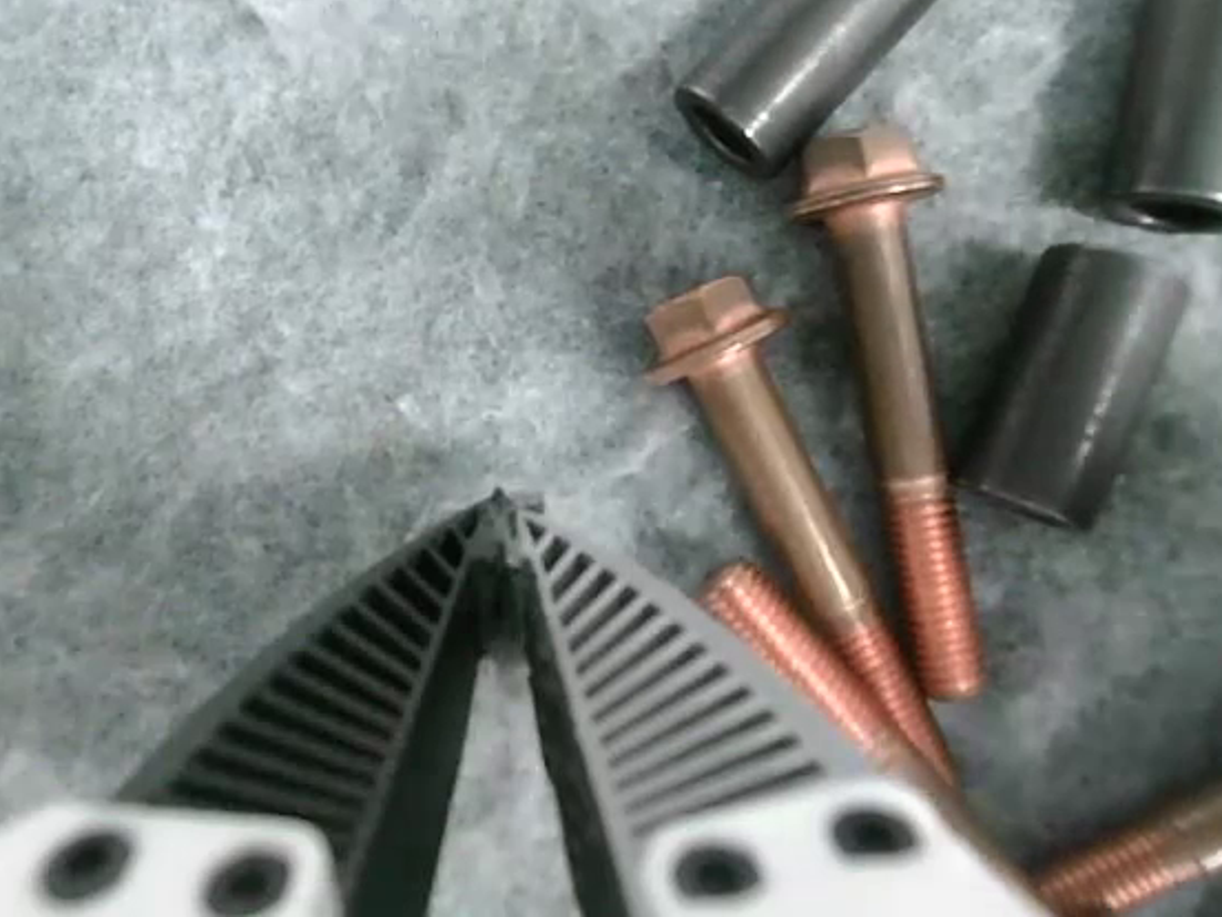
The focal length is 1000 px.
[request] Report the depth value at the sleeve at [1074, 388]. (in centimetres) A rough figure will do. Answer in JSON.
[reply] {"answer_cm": 12}
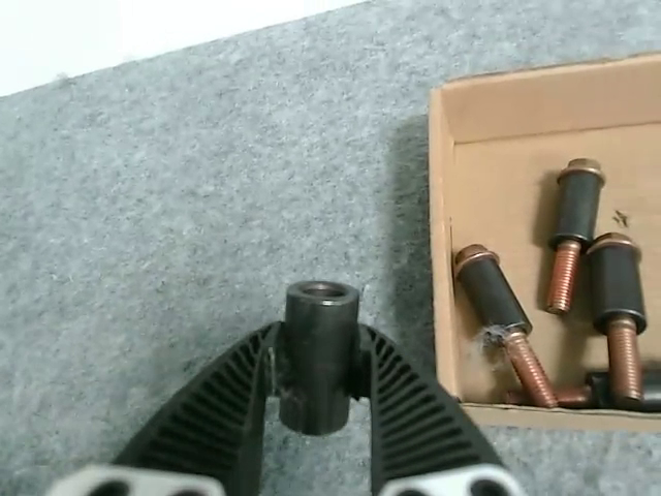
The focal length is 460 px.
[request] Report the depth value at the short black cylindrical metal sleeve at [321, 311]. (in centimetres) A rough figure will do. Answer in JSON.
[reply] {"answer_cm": 12}
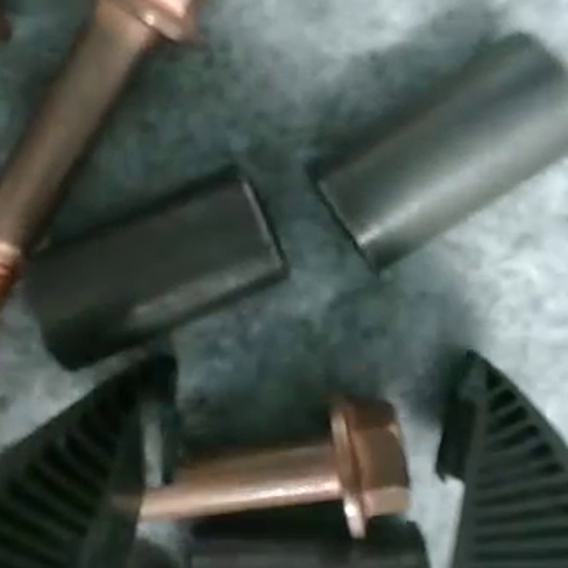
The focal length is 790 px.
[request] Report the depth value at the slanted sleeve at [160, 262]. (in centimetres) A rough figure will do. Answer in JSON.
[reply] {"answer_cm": 10}
